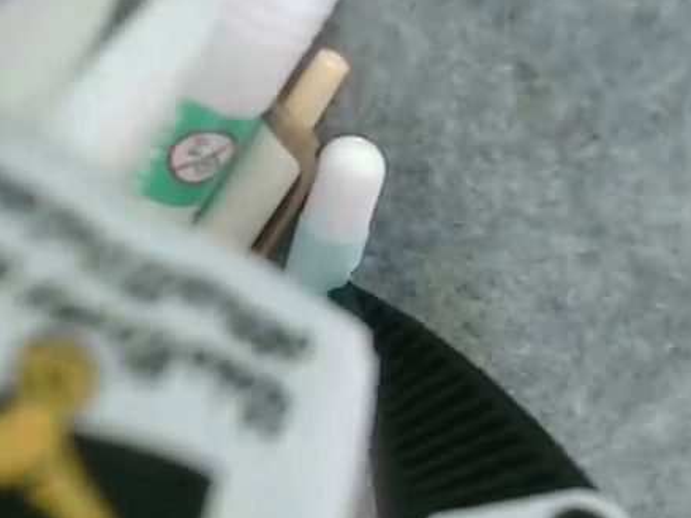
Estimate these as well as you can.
Q1. how wide the white-capped pale green pen is in cm?
A1. 1.0 cm

Q2. Depth reading at the green label?
A) 9.8 cm B) 19.5 cm C) 4.9 cm D) 2.5 cm
A2. A

Q3. Measure the white-capped pale green pen at [345, 187] to the green label at [198, 152], straight line.
A) 1.2 cm B) 7.6 cm C) 2.3 cm D) 4.1 cm
A3. C

